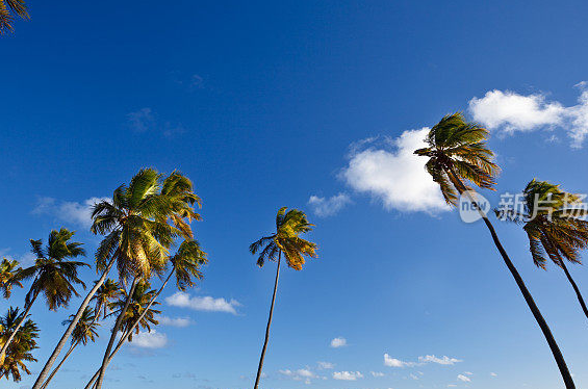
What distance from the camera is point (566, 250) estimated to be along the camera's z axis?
20550 mm

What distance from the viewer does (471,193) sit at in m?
17.5

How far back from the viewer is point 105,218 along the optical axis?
19.4m

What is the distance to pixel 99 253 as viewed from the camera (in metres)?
18.8

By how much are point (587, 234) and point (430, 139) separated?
9.53 m

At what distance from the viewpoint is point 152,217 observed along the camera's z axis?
2043cm

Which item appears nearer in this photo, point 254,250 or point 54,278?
point 54,278

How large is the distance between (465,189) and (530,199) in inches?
204

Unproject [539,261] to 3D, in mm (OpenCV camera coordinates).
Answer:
(12881, 3596, 21002)

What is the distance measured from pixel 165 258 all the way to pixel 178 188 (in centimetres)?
729

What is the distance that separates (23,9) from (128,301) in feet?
56.7

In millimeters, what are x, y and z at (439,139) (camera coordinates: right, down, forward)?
(6502, -2417, 17865)

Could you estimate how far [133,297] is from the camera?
34.9 meters

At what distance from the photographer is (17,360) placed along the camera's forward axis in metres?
41.2

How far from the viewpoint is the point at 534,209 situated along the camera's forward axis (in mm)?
19797

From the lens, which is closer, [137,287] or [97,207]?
[97,207]

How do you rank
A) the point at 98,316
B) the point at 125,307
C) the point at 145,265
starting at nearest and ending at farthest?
the point at 145,265
the point at 125,307
the point at 98,316

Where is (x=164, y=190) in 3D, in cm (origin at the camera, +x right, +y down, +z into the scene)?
(-865, -19, 2527)

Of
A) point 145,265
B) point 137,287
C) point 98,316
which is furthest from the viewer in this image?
point 137,287

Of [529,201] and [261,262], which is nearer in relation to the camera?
[529,201]

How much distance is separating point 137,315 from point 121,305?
1998 mm

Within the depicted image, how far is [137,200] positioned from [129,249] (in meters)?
2.51

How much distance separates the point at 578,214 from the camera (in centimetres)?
1957
